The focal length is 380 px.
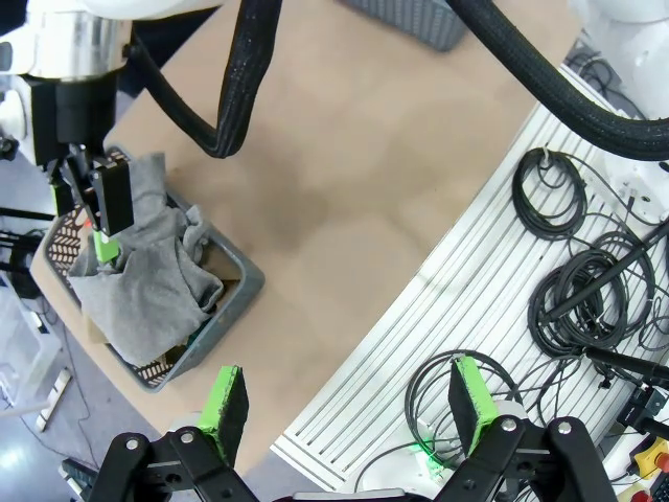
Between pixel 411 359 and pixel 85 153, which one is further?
pixel 411 359

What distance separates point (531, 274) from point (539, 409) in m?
0.27

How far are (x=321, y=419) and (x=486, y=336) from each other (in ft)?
1.14

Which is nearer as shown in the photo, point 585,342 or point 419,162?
point 419,162

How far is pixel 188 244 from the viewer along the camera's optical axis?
41.2cm

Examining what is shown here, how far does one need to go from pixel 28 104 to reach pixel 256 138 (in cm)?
41.7

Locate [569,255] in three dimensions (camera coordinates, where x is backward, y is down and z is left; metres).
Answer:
(-0.655, 0.009, -0.469)

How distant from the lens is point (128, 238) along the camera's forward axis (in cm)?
41.9

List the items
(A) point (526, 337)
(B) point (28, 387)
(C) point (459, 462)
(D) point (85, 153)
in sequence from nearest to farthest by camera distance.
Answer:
(D) point (85, 153) → (C) point (459, 462) → (A) point (526, 337) → (B) point (28, 387)

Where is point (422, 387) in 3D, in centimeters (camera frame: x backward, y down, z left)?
(-65.1, 24.9, -16.4)

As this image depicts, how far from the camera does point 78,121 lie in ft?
0.73

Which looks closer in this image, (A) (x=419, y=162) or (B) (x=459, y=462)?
(A) (x=419, y=162)

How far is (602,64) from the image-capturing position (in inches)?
55.04

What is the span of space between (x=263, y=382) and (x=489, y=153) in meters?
0.50

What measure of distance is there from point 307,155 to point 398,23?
0.28 meters

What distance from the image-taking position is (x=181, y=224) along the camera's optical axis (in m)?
0.43

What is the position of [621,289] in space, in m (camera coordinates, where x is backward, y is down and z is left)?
(-0.612, 0.077, -0.586)

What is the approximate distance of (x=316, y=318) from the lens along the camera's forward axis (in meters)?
0.55

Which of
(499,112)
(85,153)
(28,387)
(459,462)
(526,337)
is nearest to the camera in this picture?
(85,153)

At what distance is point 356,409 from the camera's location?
26.24 inches

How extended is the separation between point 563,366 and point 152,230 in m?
0.74

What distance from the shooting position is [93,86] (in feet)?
0.70

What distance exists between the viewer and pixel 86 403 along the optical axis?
1474mm
